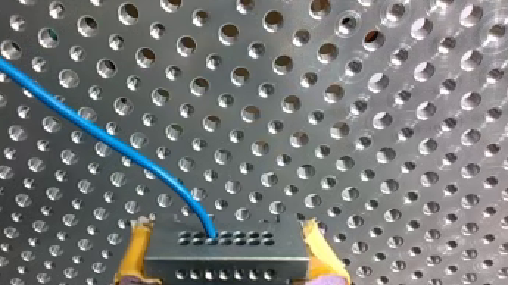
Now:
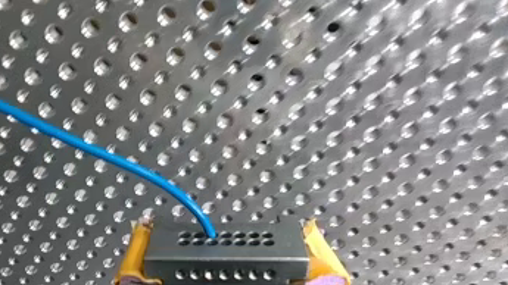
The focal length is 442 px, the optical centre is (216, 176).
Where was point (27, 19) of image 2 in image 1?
out of view
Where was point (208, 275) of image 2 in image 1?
moved
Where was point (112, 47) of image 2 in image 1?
out of view
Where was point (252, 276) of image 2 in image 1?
moved
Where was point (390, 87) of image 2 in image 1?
out of view
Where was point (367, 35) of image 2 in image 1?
out of view
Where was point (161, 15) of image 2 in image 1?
out of view
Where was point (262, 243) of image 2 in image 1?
on the gripper
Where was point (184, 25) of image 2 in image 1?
out of view
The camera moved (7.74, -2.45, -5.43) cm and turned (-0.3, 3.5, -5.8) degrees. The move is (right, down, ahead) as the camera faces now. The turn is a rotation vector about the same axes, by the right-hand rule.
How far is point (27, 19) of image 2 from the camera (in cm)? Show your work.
Match in image 1: out of view, so can't triangulate
Depth: about 22.7 cm
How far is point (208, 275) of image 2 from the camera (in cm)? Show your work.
Match in image 1: it moved, so can't triangulate
Depth: about 11.1 cm
